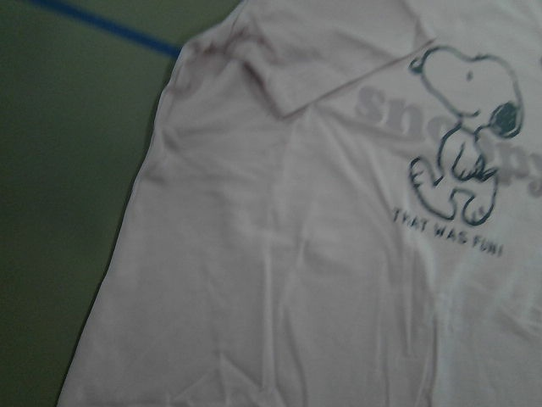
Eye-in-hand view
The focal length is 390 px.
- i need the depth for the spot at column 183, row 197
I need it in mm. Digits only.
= 286
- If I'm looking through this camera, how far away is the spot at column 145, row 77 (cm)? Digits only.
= 29.1
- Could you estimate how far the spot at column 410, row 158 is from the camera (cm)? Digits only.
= 33.0
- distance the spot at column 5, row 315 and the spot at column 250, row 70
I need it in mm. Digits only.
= 241
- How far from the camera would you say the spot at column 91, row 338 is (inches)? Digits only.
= 10.2
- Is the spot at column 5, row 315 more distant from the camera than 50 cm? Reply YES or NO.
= NO
